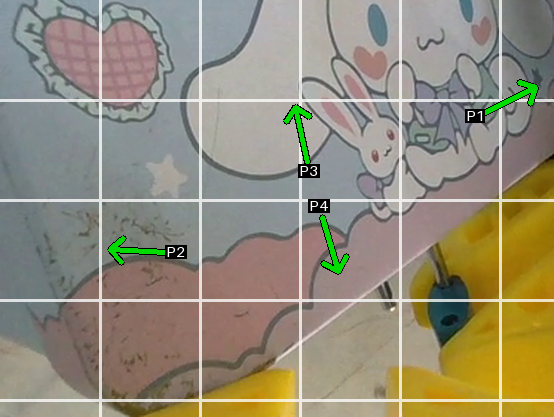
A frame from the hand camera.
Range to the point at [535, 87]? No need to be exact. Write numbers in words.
Fifteen centimetres

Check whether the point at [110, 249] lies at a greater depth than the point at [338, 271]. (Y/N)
N

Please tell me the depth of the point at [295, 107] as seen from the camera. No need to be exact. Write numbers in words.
Ten centimetres

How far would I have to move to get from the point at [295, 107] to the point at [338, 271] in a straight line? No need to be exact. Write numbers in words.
Three centimetres

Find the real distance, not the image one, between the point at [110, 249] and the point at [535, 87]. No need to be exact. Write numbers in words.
Twelve centimetres

